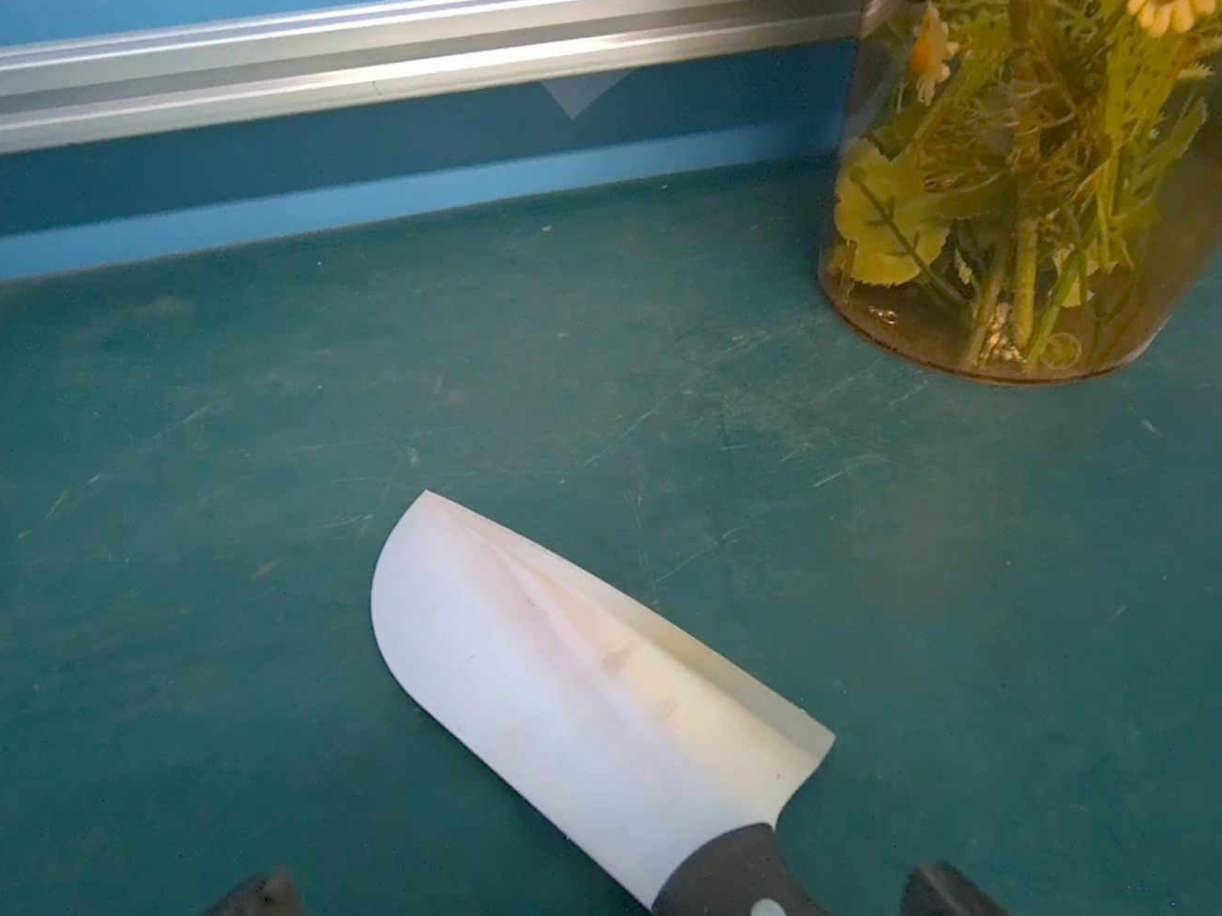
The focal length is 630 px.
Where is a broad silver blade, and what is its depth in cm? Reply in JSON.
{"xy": [648, 745], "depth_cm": 15.3}
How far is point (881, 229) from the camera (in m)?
0.24
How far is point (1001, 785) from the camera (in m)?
0.15
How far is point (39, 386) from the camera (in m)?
0.27
